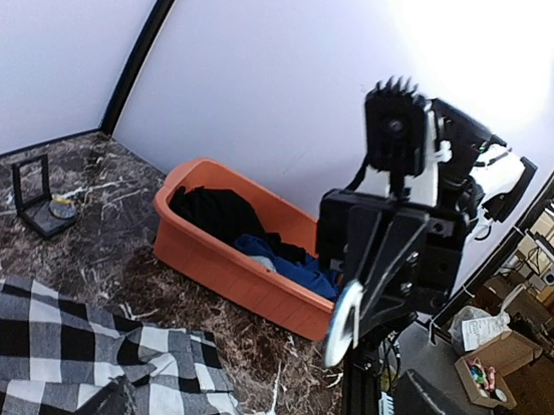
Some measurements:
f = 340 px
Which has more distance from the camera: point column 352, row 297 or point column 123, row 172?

point column 123, row 172

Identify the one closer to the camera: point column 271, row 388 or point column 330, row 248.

point column 330, row 248

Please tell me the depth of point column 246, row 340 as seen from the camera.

481 mm

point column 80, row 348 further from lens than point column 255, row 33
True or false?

false

